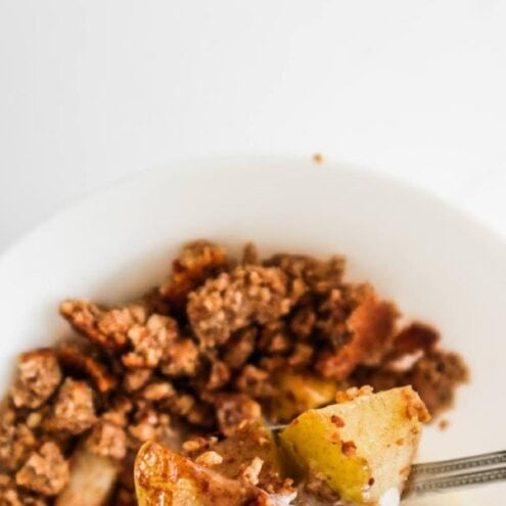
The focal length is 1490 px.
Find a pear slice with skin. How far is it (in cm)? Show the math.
Pixel: (360, 444)
Edges: (287, 458), (420, 430)
Apparent size = √((420 - 287)² + (458 - 430)²) = 136 px
True size ≈ 2.7 cm
Distance = focal length · true size / apparent size = 1490 · 2.7 / 136 = 29.6 cm
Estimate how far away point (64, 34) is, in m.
0.38
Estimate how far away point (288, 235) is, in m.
0.36
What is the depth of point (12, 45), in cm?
38.1
